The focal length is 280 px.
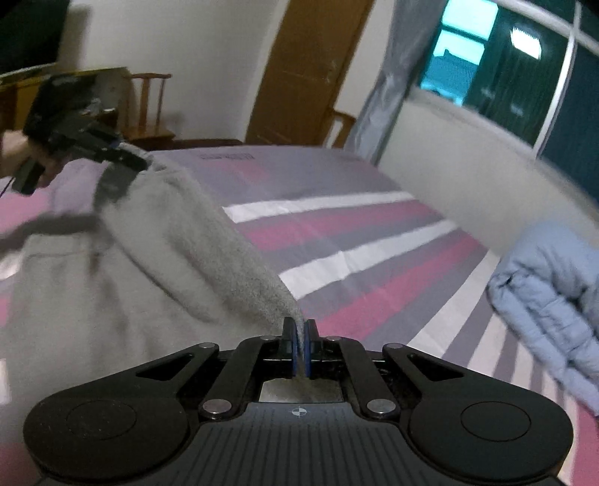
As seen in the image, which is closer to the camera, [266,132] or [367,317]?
[367,317]

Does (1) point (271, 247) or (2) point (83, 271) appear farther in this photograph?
(1) point (271, 247)

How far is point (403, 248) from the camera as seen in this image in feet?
2.13

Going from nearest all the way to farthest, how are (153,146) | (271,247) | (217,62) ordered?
(271,247)
(153,146)
(217,62)

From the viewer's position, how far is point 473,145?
1.14 m

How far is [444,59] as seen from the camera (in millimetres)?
1106

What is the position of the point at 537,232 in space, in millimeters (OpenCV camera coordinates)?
(562, -61, 479)

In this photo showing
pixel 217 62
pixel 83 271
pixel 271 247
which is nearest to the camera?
pixel 83 271

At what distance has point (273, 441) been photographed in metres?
0.05

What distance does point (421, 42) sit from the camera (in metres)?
1.05

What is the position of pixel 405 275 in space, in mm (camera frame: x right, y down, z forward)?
(224, 35, 556)

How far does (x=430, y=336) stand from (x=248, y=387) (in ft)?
1.45

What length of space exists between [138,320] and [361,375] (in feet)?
0.91

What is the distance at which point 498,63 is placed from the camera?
2.966 ft

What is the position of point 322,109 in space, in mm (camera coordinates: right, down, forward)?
(157, -980, 1654)

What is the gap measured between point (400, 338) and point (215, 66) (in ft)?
7.27

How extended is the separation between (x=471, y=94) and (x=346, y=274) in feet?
4.45

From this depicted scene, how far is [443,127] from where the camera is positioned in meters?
1.22

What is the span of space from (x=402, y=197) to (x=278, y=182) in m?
0.52

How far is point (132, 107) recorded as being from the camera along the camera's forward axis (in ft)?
4.67

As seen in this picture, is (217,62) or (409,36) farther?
(217,62)

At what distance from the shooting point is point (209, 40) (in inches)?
59.78

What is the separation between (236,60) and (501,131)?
6.343 feet
